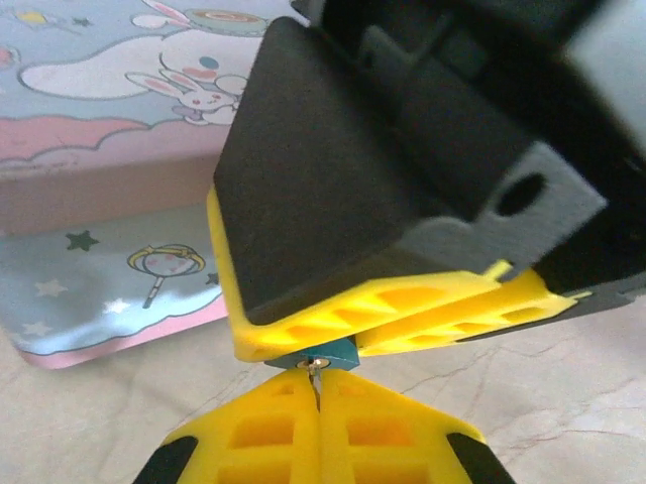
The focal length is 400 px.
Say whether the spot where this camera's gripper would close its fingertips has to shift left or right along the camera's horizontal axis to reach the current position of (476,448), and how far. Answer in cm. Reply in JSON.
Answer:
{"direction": "right", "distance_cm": 2.4}

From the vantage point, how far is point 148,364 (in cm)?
13.5

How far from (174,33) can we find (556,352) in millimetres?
200

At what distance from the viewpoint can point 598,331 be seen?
0.606 ft

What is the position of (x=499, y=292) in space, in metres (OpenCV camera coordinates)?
(0.030, 0.008, 0.066)

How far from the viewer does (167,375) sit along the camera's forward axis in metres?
0.134

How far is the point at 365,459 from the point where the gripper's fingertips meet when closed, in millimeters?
35

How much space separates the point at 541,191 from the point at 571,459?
5.88 inches

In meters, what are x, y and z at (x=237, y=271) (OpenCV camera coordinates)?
(-0.013, 0.005, 0.065)

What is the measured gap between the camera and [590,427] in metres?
0.151

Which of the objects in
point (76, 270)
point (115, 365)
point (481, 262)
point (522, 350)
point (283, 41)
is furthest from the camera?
point (522, 350)

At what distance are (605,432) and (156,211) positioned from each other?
0.587 feet

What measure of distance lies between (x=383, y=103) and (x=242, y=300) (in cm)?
3.6

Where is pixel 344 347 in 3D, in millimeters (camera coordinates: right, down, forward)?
(6, 23, 89)

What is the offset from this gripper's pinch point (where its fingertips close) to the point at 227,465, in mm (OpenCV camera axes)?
(-14, -2, -34)

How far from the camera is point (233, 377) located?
13.8cm

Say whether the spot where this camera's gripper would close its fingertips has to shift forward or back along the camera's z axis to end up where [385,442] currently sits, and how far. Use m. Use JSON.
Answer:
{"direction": "back", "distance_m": 0.021}

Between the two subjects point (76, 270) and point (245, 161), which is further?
point (76, 270)

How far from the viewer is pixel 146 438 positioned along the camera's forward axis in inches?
4.73

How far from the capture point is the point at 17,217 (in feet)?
0.271

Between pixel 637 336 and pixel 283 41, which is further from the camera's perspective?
pixel 637 336

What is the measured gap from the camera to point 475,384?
154 mm

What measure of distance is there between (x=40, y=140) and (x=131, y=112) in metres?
0.023

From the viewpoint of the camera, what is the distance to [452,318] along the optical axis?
72mm

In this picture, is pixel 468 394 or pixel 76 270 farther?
pixel 468 394

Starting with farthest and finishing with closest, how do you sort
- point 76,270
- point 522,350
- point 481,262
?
point 522,350 > point 76,270 > point 481,262

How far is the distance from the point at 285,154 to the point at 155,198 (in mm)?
52
